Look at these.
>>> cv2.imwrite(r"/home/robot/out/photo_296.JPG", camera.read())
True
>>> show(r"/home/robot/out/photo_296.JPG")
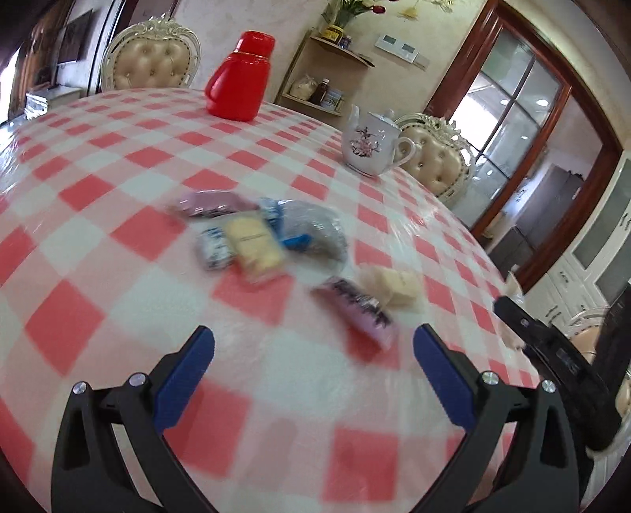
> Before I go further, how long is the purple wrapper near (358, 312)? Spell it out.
eight centimetres
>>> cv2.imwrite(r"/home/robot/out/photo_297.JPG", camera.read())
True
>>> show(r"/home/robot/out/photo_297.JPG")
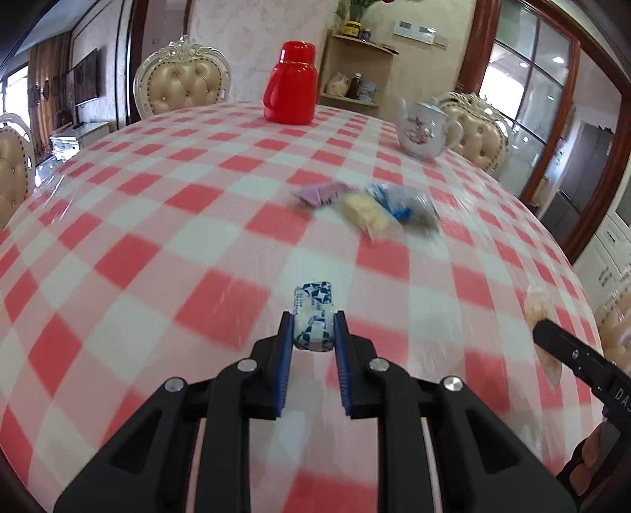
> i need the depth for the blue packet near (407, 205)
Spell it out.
twenty-seven centimetres
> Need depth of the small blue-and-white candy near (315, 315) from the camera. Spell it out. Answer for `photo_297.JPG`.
twelve centimetres
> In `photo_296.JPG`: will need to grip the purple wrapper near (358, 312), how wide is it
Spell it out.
three centimetres
